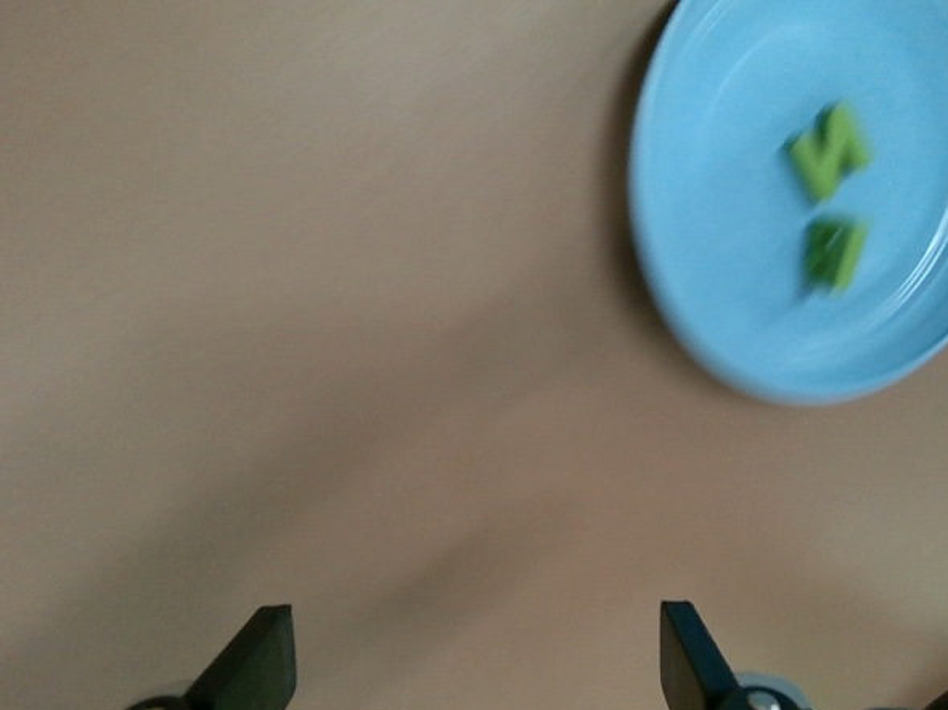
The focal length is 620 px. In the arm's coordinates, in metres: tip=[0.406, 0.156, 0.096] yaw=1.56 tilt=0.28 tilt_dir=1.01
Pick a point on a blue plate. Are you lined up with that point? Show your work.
Blue plate: pixel (929, 73)
Where the gripper would land: (431, 470)
Error right in the image ≈ 0.223 m
Error up in the image ≈ 0.162 m
Image right, in the arm's axes = (cos(yaw), sin(yaw)) = (cos(1.56), sin(1.56)) = (0.011, 1.000)
Image up, in the arm's axes = (-sin(yaw), cos(yaw)) = (-1.000, 0.011)
Move = error right × image right + error up × image up = 0.223 × (0.011, 1.000) + 0.162 × (-1.000, 0.011) = (-0.160, 0.225) m
Goal = tip + move = (0.406, 0.156) + (-0.160, 0.225) = (0.246, 0.381) m
Distance to move = √((-0.160)² + 0.225²) = 0.276 m
Lined up (within 0.02 m)? 0.276 ≥ 0.02, so no
